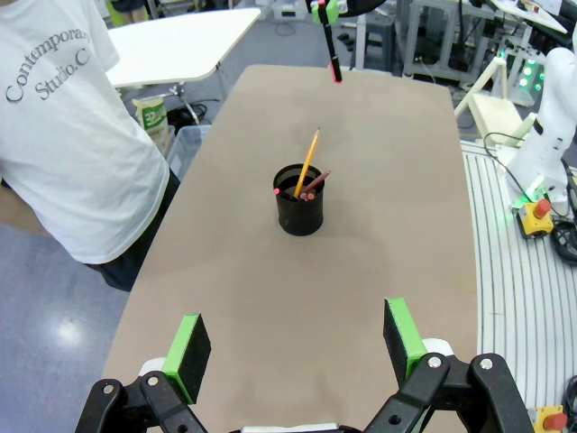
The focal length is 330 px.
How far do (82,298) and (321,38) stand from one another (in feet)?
10.055

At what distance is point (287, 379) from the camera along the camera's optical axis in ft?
1.481

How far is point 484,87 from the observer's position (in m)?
2.278

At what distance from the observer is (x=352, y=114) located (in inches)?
29.90

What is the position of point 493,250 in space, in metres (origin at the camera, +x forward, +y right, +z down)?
(0.689, 0.493, 0.065)

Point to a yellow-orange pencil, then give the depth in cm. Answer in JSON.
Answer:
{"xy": [307, 162], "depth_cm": 52.8}

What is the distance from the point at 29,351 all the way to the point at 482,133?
2518 mm

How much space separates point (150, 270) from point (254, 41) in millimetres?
3125

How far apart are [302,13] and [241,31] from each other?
270.5 centimetres

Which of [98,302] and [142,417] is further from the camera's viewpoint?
[98,302]

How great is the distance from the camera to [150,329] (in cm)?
50.0

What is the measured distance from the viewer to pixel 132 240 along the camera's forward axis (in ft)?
2.429

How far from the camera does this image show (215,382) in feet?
1.481

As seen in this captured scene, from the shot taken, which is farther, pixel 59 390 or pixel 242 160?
pixel 59 390

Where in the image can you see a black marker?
[331,50]

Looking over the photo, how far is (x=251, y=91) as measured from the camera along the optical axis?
32.77 inches

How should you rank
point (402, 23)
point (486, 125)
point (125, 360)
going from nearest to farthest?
1. point (125, 360)
2. point (486, 125)
3. point (402, 23)

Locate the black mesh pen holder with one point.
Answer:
[299, 206]

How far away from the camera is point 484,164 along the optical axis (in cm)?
83.5

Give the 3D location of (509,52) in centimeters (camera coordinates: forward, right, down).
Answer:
(189.9, 171.5, -133.5)
